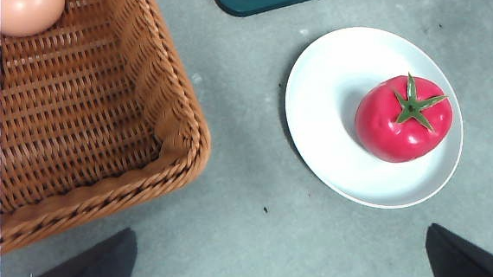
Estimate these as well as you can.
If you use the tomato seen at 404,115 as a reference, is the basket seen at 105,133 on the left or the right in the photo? left
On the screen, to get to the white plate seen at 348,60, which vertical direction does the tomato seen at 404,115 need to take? up
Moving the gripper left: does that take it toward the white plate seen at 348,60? No
